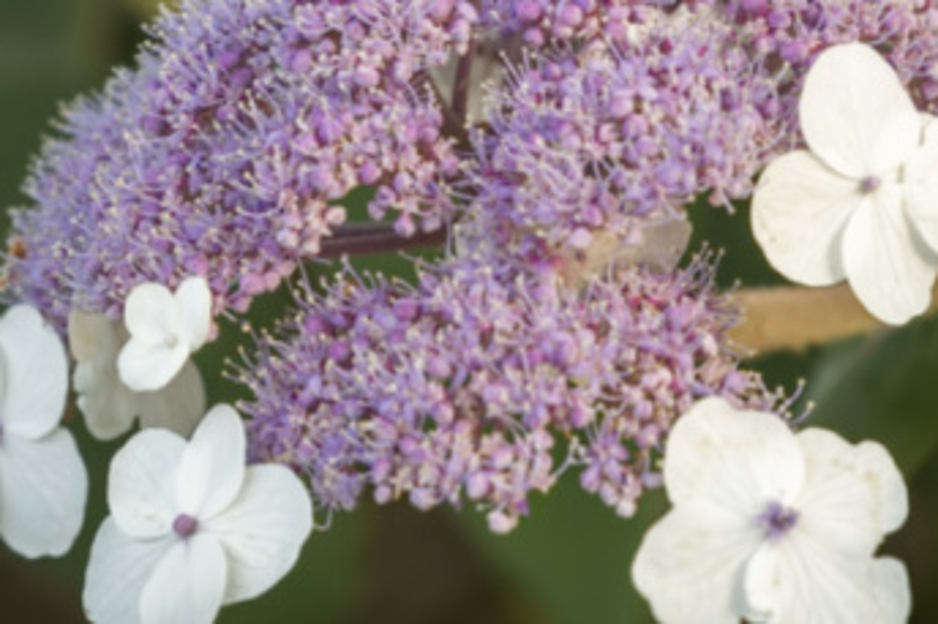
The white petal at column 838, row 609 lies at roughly 34.3 cm from the camera.
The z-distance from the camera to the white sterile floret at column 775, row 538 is 34.2 cm.
